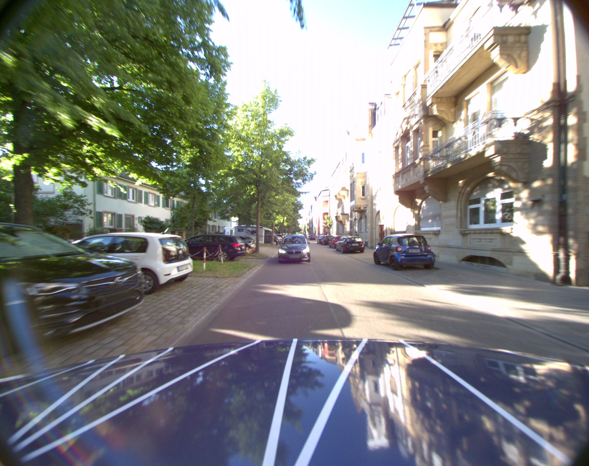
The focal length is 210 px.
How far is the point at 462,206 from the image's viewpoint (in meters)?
9.41

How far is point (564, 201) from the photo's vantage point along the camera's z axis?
5895 millimetres

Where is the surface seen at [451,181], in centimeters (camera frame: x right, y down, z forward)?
(747, -256, 993)

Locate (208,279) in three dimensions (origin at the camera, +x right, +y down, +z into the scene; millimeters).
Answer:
(-3104, 1559, 7353)

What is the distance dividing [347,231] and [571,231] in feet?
83.8

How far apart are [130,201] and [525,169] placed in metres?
27.0

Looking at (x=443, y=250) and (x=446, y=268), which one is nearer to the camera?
(x=446, y=268)

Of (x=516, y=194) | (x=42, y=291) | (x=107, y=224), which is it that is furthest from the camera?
(x=107, y=224)

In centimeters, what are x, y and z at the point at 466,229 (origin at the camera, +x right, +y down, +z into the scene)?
(767, -27, 926)

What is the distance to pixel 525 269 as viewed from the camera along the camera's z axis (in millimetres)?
6635

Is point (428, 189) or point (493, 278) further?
point (428, 189)

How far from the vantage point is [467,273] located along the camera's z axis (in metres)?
8.27

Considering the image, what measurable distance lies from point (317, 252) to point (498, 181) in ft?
43.3

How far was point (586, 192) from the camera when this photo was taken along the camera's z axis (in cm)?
568

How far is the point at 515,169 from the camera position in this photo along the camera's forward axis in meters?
6.56

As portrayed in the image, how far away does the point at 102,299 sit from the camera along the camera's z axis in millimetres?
2960

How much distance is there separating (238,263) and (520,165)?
39.4 ft

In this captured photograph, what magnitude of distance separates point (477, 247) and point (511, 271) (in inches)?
64.0

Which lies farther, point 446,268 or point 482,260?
point 446,268

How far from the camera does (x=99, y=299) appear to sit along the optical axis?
2.94 m

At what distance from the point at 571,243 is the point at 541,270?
0.99 m

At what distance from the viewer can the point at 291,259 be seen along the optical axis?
11.1 meters

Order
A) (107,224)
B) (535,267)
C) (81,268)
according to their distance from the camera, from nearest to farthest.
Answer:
(81,268), (535,267), (107,224)
